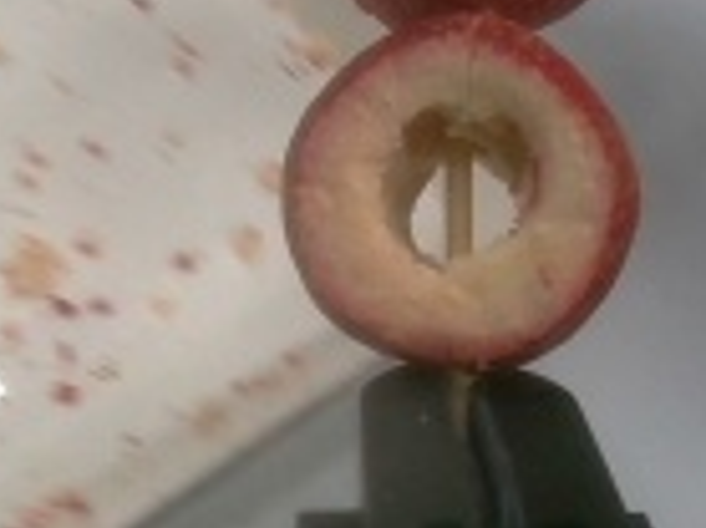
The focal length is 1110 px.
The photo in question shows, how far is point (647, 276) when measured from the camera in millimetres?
240

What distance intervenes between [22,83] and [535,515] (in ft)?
0.41

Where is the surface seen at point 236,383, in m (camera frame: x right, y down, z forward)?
(-0.017, 0.018, 0.164)

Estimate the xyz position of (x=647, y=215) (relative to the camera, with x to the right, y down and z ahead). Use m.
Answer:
(0.067, -0.011, 0.254)

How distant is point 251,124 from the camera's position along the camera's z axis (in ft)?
0.65

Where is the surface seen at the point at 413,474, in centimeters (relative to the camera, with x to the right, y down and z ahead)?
(0.5, 1.7, 8.8)

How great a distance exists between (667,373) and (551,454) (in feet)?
0.47

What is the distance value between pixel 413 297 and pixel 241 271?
0.08 metres

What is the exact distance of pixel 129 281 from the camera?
165 millimetres

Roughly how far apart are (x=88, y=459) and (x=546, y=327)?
0.242ft

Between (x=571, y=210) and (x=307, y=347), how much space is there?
0.09 meters

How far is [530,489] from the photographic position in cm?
8.5

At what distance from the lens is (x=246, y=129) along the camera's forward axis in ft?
0.64

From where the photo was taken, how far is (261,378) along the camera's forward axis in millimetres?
167

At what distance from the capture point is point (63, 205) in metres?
0.17

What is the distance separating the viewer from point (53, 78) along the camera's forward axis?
180 millimetres

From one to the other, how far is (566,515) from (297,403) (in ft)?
0.29

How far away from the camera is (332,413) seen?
0.567ft
